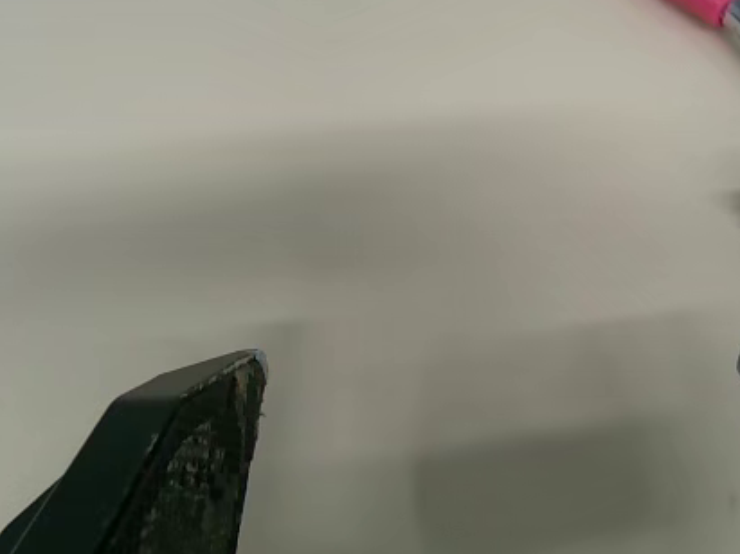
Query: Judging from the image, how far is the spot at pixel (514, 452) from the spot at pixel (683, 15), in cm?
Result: 12 centimetres
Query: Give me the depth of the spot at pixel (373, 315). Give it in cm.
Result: 13 centimetres
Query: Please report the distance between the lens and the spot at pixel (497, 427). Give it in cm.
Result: 12 centimetres
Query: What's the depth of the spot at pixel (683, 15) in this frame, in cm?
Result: 17 centimetres
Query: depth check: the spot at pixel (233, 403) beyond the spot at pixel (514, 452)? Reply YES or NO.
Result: NO
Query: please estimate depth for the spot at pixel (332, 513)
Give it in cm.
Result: 11 centimetres
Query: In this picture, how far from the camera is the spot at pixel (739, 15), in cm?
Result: 16 centimetres
